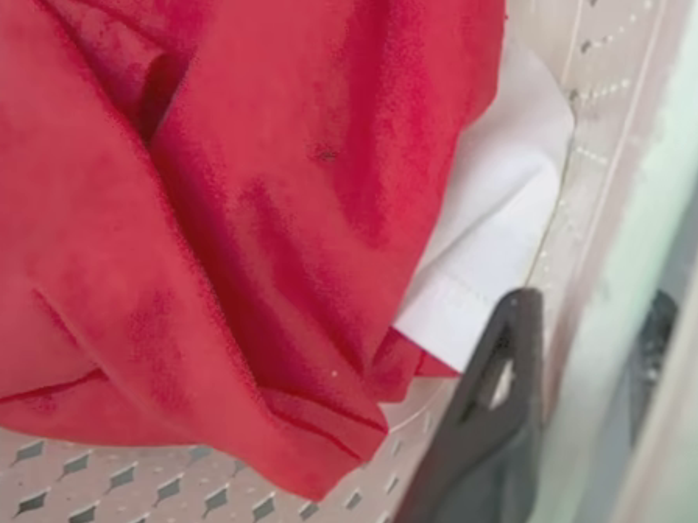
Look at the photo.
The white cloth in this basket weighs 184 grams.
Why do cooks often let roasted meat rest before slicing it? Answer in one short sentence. Resting helps the meat keep more of its juices when it is cut.
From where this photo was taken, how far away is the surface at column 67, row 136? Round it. 0.19 metres
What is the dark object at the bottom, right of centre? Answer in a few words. A black gripper finger
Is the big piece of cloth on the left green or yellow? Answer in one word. Red
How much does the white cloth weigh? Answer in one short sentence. The white cloth weighs 184 grams.
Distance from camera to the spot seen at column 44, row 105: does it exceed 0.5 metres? No
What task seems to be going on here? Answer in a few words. Handling laundry in a basket
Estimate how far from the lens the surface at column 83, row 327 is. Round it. 0.19 metres
